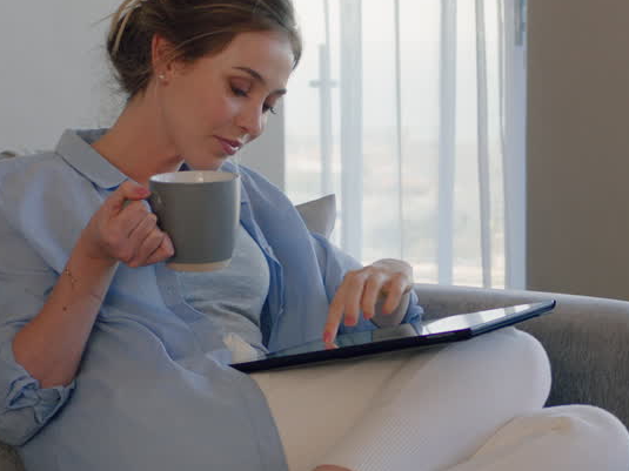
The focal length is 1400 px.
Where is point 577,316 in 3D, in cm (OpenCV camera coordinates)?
(37, 12, 197)

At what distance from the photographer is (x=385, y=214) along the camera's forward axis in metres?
3.38

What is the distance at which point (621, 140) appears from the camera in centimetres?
372

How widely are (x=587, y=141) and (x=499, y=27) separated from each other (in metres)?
0.41

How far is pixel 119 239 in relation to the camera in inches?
60.1

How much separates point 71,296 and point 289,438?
0.99ft

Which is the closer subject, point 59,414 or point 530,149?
point 59,414

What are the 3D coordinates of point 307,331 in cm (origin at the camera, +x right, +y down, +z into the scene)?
(-1, 14, 198)

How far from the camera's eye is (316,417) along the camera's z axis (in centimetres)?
166

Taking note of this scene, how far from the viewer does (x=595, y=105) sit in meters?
3.74

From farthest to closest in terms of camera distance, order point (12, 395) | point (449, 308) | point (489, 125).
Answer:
point (489, 125) > point (449, 308) > point (12, 395)

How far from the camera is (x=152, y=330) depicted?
5.66 feet

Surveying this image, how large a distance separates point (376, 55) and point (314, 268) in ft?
4.52

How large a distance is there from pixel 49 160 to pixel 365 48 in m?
1.58

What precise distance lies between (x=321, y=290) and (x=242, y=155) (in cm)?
91

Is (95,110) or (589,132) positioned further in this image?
(589,132)

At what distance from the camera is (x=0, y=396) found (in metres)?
1.60

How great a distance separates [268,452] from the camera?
1630 millimetres

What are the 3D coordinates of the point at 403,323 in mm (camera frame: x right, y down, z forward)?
(124, 123, 1942)

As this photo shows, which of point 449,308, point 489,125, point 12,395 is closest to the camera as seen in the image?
point 12,395

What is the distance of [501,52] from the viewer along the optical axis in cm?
365

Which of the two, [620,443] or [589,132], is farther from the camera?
[589,132]

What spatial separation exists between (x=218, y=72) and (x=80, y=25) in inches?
26.6
